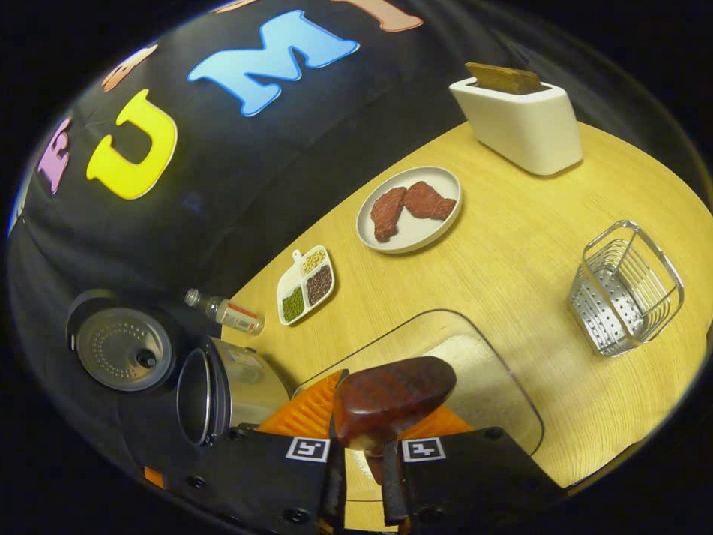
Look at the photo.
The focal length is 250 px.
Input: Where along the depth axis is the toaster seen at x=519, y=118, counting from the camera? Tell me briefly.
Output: I'd say 7.4 inches.
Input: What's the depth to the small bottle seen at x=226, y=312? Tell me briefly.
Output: About 18.0 inches from the camera.
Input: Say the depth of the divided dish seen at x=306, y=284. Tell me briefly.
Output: Its depth is about 18.3 inches.
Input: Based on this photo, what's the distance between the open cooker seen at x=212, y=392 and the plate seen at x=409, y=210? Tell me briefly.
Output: Looks like 17.1 inches.
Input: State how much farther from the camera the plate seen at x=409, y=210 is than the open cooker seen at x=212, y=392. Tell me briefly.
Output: Depth difference is 6.9 inches.
